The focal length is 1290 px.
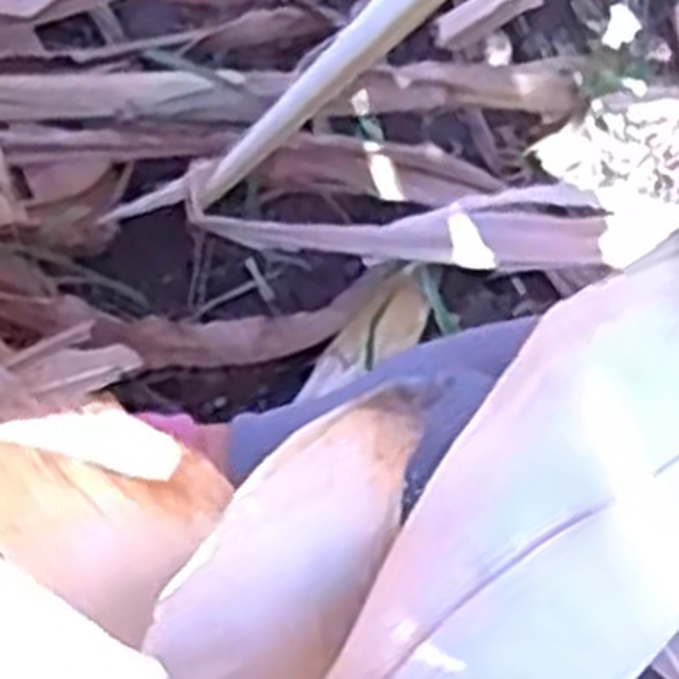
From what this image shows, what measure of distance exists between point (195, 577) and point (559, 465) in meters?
0.086

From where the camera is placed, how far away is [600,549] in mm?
275

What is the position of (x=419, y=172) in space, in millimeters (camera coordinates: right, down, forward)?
(54, -110, 861)

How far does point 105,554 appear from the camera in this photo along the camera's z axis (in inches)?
12.63

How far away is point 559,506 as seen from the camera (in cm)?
27.5

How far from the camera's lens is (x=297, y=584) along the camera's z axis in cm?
32.6

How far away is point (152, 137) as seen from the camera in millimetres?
789

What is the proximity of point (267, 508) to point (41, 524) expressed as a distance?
0.188 feet

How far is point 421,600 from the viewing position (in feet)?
0.984

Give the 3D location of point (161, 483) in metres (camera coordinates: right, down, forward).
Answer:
(-0.041, 0.034, 0.308)

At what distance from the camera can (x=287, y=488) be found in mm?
285

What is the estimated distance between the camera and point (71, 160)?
2.564 feet

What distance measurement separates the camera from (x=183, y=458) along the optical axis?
30.6cm

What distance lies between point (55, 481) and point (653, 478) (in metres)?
0.132

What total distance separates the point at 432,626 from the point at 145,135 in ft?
1.777

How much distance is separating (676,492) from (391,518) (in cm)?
8.1

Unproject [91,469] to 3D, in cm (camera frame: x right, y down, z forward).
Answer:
(-5.5, 3.0, 29.6)
